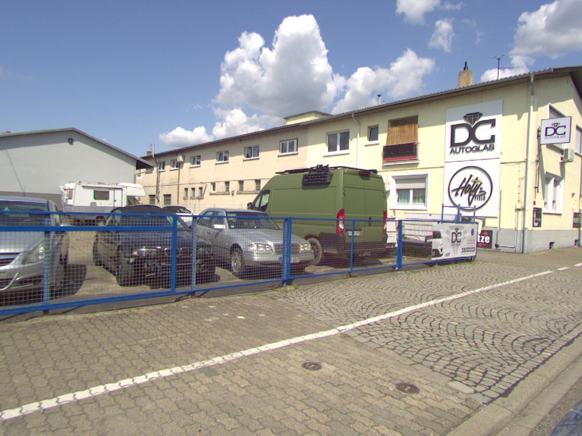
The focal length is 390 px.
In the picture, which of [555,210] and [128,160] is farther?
[128,160]

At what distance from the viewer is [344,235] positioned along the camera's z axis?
9757 mm

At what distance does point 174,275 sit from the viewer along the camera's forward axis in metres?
6.81

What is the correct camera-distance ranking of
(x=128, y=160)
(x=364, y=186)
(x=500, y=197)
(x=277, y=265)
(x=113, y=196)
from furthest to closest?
1. (x=128, y=160)
2. (x=113, y=196)
3. (x=500, y=197)
4. (x=364, y=186)
5. (x=277, y=265)

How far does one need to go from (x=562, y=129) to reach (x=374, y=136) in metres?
8.95

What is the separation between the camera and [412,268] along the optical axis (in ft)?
33.8

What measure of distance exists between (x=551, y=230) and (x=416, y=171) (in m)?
6.46

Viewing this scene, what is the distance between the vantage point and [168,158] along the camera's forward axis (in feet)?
136

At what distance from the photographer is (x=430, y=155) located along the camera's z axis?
66.3 feet

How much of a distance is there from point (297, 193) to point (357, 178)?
1774mm

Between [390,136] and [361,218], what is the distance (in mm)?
13933

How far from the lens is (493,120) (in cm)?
1804

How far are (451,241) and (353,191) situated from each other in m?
3.84

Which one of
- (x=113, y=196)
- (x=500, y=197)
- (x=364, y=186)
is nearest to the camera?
(x=364, y=186)

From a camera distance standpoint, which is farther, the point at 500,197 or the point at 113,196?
the point at 113,196

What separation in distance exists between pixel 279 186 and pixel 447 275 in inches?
200

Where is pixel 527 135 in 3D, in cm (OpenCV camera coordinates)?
(996, -338, 1713)

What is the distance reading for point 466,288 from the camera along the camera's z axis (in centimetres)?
802

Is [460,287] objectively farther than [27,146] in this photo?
No

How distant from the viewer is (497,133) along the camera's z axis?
1788 cm

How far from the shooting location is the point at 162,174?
42274 millimetres

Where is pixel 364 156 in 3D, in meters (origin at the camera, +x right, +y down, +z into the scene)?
(4.26, -3.46, 23.06)

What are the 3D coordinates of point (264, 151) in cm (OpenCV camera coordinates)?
(-208, -491, 2973)
